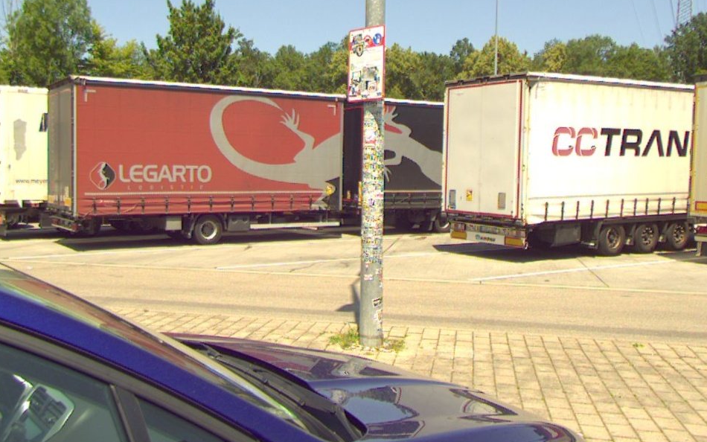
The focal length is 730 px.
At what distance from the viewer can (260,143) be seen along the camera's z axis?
19623mm

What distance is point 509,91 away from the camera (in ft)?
53.8

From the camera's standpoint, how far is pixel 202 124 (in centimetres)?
1857

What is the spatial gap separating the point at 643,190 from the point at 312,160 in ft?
27.9

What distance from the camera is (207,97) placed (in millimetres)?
18601

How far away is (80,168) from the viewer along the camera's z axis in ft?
55.1

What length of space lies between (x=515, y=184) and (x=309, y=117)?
6592mm

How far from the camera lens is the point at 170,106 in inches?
710

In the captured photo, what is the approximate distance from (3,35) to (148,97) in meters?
34.3

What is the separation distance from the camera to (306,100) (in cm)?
2039

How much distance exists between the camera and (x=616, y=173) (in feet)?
59.8

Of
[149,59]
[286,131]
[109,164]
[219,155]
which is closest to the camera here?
[109,164]

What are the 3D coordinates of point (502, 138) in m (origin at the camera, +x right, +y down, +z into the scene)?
(3.23, -1.74, 16.55)

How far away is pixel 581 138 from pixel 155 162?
33.3ft

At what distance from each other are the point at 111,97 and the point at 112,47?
2685 cm

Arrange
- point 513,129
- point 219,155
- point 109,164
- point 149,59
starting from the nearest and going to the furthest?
point 513,129, point 109,164, point 219,155, point 149,59

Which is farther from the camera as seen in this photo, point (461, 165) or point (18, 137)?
point (18, 137)

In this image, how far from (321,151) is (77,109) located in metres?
7.04

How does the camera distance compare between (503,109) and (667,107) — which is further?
(667,107)

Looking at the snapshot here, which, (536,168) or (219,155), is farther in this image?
(219,155)

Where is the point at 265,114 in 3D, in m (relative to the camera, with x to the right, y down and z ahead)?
(-2.43, -2.80, 19.70)

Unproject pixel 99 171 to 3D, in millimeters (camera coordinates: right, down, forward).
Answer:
(-6127, -1137, 17064)

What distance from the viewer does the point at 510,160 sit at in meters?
16.4
